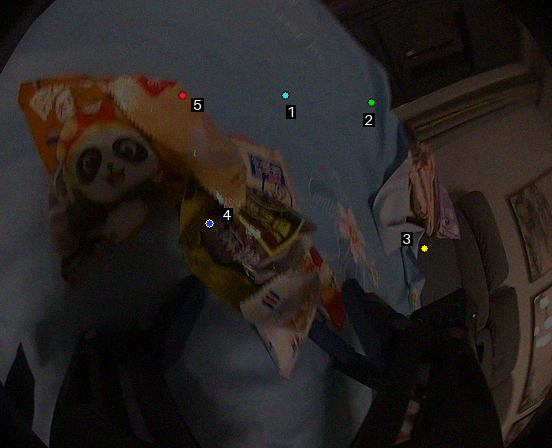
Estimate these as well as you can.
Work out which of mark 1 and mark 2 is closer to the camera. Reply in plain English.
Mark 1 is closer.

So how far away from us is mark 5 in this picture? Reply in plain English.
Depth: 3.0in.

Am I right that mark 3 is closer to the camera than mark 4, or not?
no

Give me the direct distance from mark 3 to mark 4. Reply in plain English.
About 34.2in.

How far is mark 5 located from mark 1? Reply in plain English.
Estimated: 10.6in.

